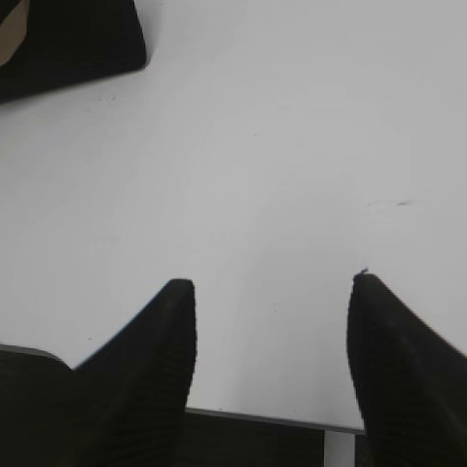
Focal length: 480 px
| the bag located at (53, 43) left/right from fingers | left by 181 mm |
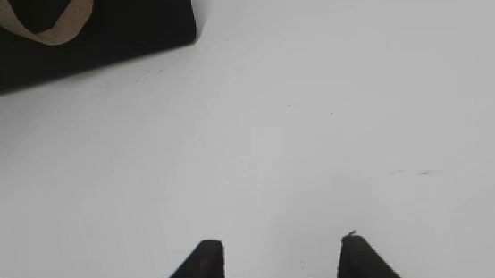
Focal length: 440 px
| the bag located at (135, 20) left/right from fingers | left by 137 mm |
